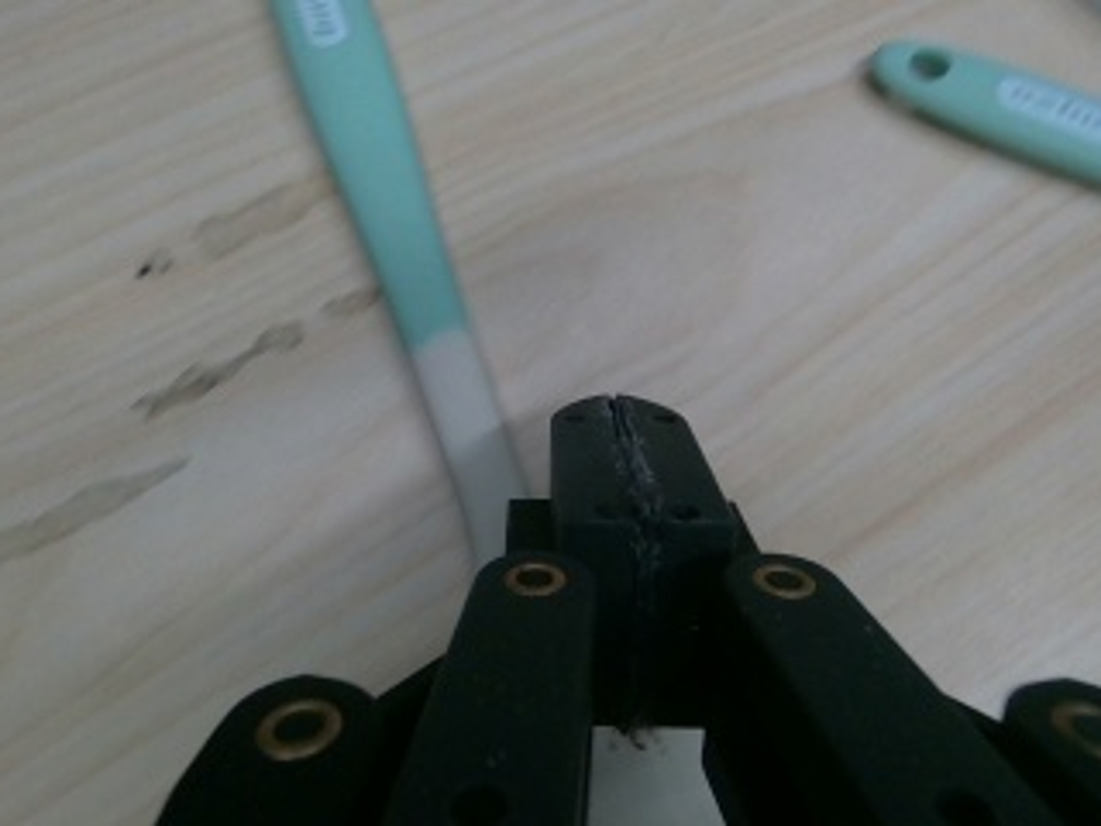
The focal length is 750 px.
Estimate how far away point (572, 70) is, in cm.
14.1
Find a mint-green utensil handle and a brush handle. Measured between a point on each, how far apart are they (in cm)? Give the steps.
Mint-green utensil handle: at (1037, 118), depth ≈ 12.8 cm
Brush handle: at (335, 46), depth ≈ 14.1 cm
Difference across the image ≈ 12.6 cm
Depth difference = 14.1 − 12.8 = 1.3 cm
Total distance = √(difference across the image² + depth difference²) = √(12.6² + 1.3²) = 12.7 cm
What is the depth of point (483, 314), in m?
0.126
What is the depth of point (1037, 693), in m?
0.060
